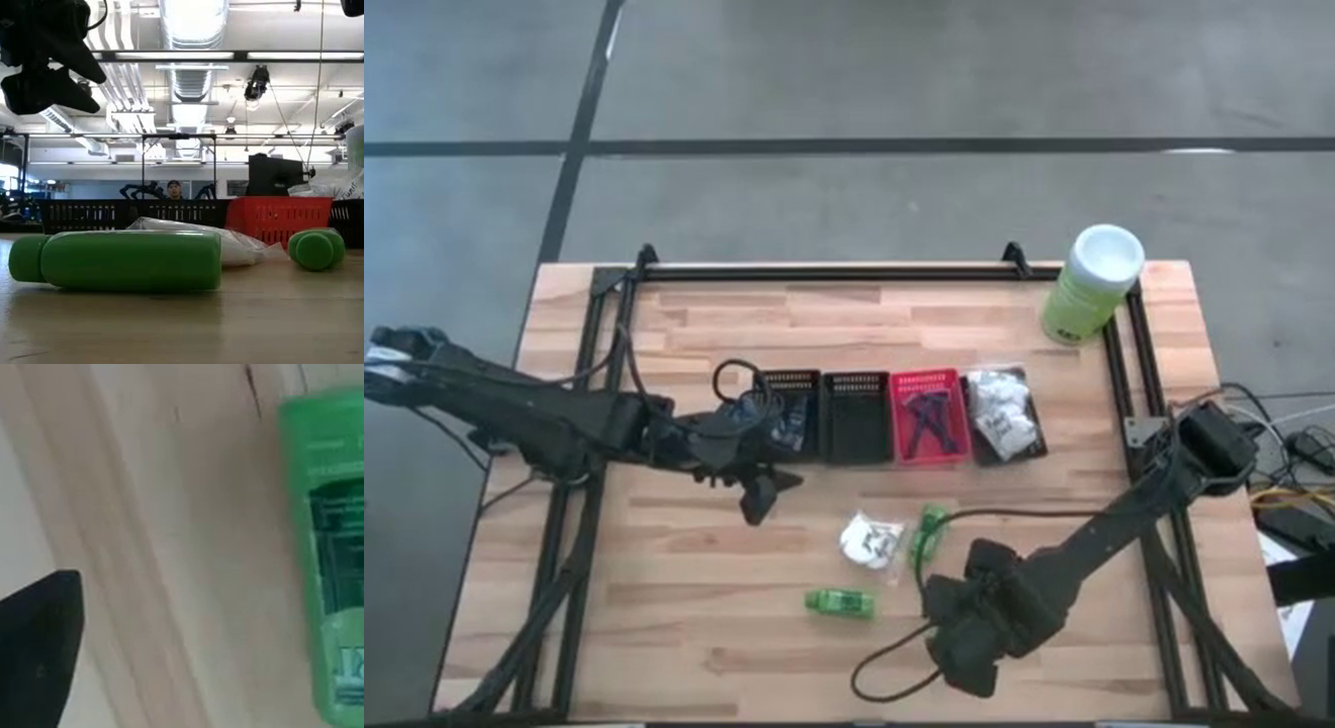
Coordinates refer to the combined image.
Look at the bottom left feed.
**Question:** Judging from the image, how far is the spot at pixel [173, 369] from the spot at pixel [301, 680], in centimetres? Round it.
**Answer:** 9 centimetres.

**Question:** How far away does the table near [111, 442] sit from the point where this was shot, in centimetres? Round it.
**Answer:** 16 centimetres.

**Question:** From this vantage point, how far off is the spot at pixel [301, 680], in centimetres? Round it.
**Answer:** 17 centimetres.

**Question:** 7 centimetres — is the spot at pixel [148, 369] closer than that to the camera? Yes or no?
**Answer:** No.

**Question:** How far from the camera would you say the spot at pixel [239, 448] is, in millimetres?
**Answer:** 156 millimetres.

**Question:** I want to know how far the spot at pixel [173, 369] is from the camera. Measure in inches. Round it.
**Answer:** 6 inches.

